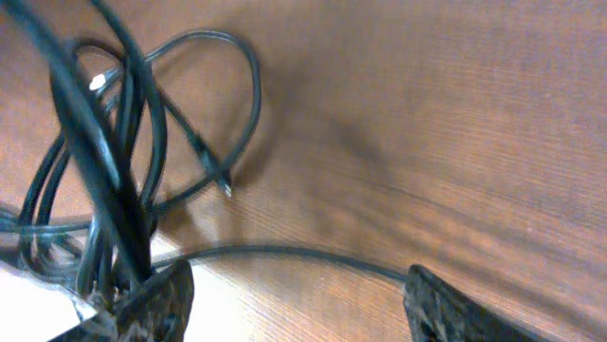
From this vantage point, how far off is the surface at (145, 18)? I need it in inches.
12.8 inches

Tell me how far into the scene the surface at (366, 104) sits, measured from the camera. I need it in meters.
0.198 meters

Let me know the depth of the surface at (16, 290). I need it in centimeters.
27.3 centimeters

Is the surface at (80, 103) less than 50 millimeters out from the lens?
nope

